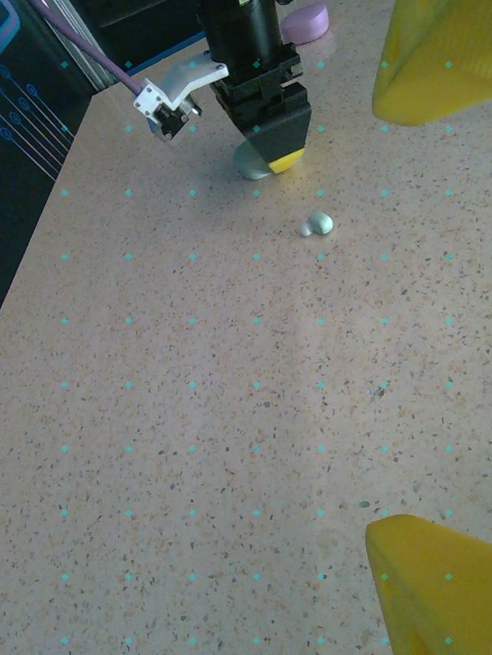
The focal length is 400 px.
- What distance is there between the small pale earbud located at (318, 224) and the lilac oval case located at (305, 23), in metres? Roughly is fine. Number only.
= 0.32
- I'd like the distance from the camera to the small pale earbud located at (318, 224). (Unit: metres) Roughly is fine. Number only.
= 0.31
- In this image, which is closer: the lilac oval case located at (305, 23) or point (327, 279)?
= point (327, 279)
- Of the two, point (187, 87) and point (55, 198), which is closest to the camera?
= point (187, 87)
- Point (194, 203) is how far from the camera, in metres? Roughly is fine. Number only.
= 0.42
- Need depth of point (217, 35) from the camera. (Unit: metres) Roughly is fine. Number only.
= 0.29
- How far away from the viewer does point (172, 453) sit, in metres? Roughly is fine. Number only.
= 0.28
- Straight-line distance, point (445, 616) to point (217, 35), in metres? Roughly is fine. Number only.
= 0.35
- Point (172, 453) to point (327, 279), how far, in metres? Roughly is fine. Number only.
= 0.17
